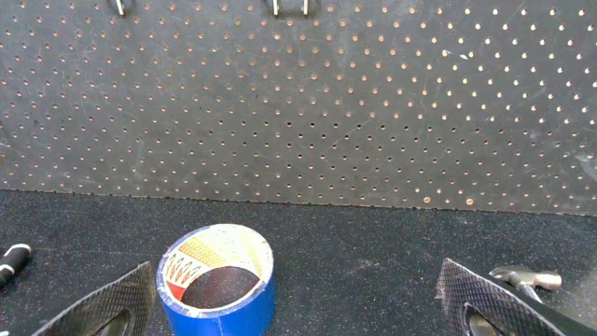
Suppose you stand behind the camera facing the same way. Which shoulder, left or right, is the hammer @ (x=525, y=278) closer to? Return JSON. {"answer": "right"}
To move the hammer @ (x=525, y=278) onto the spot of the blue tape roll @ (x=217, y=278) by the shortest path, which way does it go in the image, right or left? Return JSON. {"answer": "left"}
